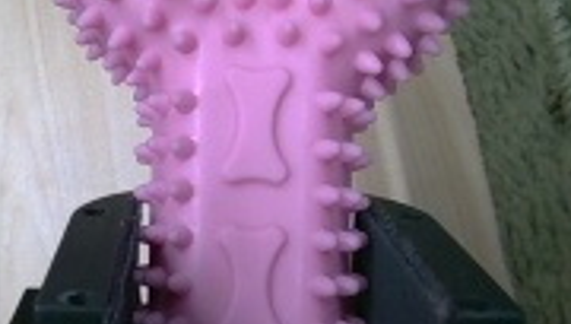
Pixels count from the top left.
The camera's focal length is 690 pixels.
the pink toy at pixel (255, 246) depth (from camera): 7.5 centimetres
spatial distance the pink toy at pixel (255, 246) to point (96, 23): 3.2 centimetres
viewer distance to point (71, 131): 25.4 centimetres
